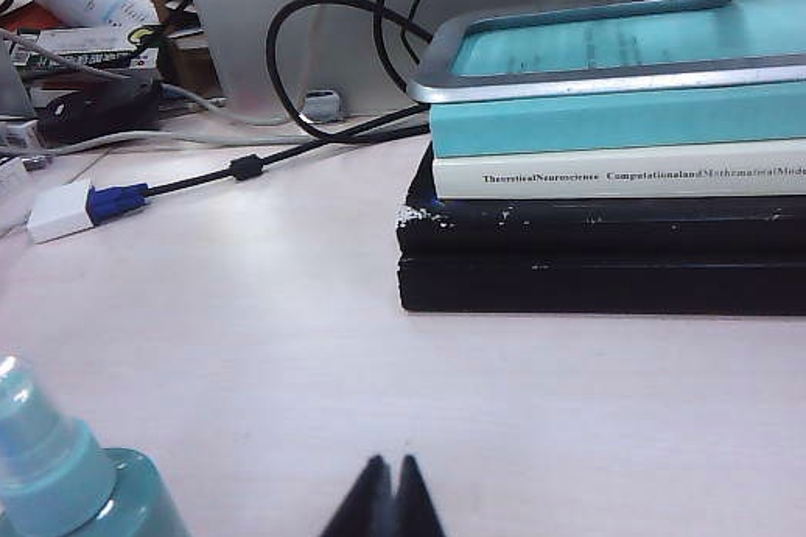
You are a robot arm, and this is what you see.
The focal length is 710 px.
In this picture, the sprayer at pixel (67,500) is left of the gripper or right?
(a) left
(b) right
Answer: a
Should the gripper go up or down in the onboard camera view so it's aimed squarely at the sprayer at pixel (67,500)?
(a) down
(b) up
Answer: a
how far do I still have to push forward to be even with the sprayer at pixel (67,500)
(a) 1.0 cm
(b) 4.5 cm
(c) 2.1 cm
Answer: b
